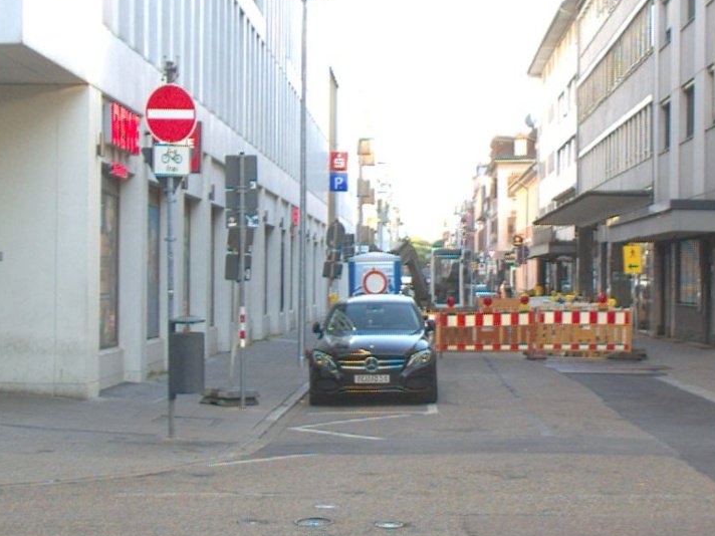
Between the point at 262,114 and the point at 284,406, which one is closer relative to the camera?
the point at 284,406

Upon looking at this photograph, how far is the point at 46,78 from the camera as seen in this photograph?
20.0 m

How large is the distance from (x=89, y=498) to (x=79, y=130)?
30.1 feet

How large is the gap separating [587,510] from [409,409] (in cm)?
990

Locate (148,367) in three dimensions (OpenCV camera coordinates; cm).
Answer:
(-340, 156, 2646)

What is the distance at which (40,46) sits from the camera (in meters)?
17.8

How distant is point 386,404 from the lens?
22335 millimetres

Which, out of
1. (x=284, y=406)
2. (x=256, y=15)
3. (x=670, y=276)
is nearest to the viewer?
(x=284, y=406)

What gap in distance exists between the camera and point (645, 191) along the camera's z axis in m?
49.3

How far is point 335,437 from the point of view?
17664 mm

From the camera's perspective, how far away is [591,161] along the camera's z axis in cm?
6853

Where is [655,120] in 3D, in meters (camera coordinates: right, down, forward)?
(8.97, -4.23, 48.76)

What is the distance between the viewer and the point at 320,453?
15.6m

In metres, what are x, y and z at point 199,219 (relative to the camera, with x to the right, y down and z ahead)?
(-3.13, -0.92, 32.09)

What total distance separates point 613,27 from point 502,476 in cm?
4884

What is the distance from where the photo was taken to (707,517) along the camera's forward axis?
1097 cm

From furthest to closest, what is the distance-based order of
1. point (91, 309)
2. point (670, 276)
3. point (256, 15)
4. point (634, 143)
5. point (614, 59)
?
point (614, 59)
point (634, 143)
point (670, 276)
point (256, 15)
point (91, 309)

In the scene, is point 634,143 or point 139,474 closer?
point 139,474

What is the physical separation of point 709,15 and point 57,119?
77.0ft

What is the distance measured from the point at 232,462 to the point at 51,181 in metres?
6.89

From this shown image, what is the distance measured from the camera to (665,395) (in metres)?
24.3

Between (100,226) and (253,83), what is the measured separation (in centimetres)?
2035

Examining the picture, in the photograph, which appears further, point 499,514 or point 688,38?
point 688,38
